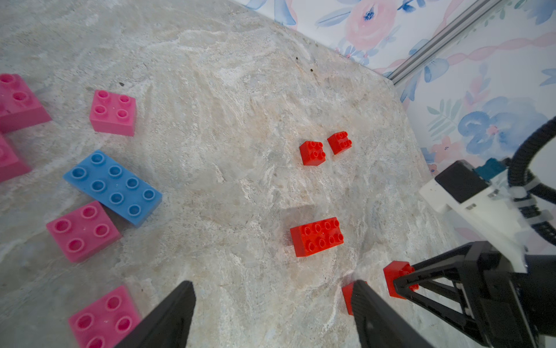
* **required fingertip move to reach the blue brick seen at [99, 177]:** Left: 15 centimetres, up: 1 centimetre, forward: 8 centimetres.
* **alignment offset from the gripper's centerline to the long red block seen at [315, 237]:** Go 5 centimetres to the right and 7 centimetres down.
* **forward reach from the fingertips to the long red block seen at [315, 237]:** 11 centimetres.
